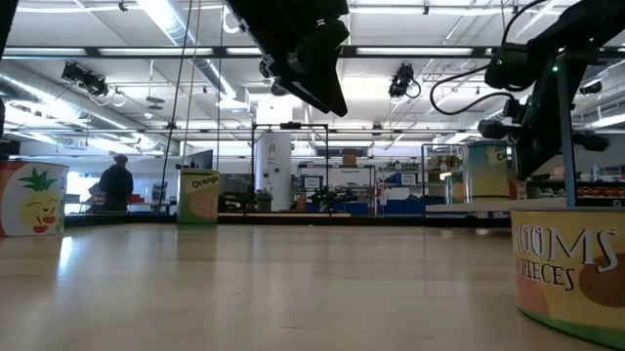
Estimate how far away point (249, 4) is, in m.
0.314
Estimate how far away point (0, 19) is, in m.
0.382
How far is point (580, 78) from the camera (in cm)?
47.4
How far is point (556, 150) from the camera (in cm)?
51.8
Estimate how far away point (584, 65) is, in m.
0.465
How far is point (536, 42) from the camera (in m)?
0.491
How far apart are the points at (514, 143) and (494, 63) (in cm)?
14.1
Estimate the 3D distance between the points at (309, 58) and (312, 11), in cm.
8.7
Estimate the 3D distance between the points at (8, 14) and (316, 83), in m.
0.391
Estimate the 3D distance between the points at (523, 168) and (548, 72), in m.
0.158
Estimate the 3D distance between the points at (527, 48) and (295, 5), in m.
0.424
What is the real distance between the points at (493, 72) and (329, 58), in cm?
38.3
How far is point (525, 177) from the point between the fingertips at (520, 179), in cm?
1.1
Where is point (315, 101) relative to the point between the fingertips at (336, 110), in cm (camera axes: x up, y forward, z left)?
1.4, 1.4, 2.5
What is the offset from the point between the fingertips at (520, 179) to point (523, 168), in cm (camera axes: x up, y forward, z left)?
2.1, -2.4, 1.0
